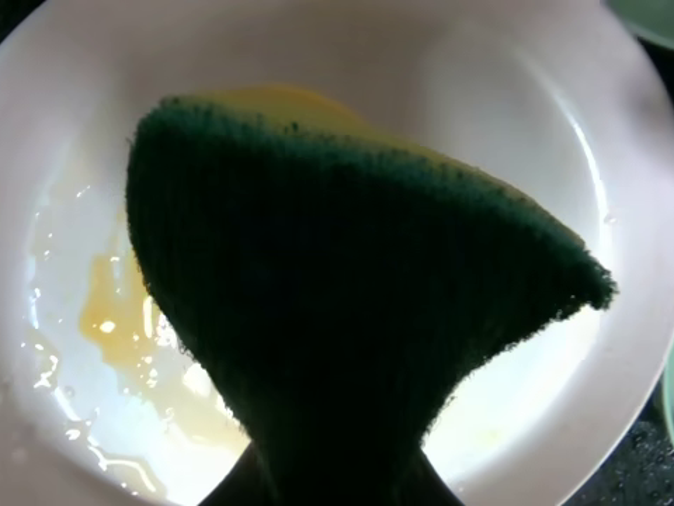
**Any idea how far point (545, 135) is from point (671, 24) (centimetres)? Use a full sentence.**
The real-world distance between point (545, 135) and point (671, 24) is approximately 4.2 centimetres.

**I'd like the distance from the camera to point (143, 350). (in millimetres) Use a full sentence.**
Measured from the camera, point (143, 350) is 123 millimetres away.

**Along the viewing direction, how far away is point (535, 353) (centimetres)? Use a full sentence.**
Looking through the camera, point (535, 353) is about 15.1 centimetres away.

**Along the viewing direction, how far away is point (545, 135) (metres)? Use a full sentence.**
The distance between the lens and point (545, 135) is 0.123 metres.

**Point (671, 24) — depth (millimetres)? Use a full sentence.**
Relative to the camera, point (671, 24) sits at a depth of 119 millimetres.

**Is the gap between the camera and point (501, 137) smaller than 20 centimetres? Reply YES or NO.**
YES.

